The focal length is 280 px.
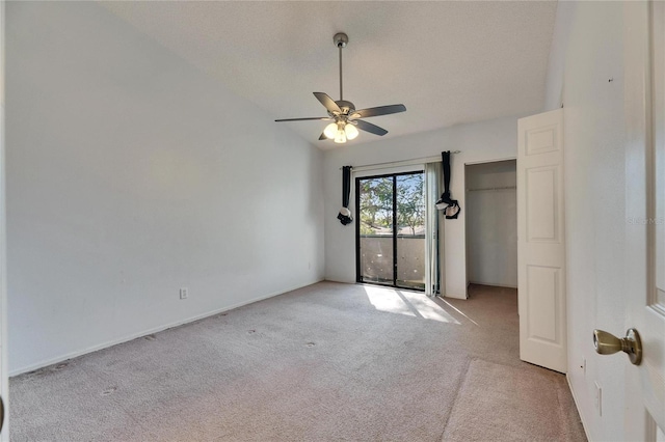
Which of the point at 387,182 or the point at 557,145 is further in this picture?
the point at 387,182

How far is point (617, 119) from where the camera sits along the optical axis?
996 millimetres

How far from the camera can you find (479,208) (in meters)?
5.38

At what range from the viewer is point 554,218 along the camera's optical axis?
2170 mm

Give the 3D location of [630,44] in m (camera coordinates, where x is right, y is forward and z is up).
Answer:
(0.59, 0.55, 0.35)

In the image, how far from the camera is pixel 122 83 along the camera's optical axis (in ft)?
9.62

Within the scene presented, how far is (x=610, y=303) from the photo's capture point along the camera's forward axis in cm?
108

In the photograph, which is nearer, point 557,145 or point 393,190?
point 557,145

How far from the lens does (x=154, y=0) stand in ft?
8.88

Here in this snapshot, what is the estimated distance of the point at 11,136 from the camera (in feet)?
7.51

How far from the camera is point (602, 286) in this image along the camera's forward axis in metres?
1.21

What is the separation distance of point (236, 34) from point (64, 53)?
5.12ft

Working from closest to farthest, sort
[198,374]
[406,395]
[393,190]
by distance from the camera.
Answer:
[406,395] < [198,374] < [393,190]

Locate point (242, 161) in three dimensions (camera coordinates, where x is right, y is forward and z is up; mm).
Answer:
(-1345, 4184, 894)

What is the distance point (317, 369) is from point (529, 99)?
4.03m

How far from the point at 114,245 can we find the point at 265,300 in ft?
7.16

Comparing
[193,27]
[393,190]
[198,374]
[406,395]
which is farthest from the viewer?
[393,190]

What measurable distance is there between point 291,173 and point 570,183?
13.2 feet

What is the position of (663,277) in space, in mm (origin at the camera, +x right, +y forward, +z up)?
(531, 449, -91)

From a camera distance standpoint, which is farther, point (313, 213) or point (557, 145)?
point (313, 213)

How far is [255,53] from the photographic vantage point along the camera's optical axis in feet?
10.6

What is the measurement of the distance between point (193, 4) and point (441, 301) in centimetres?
473

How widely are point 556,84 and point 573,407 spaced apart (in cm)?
252
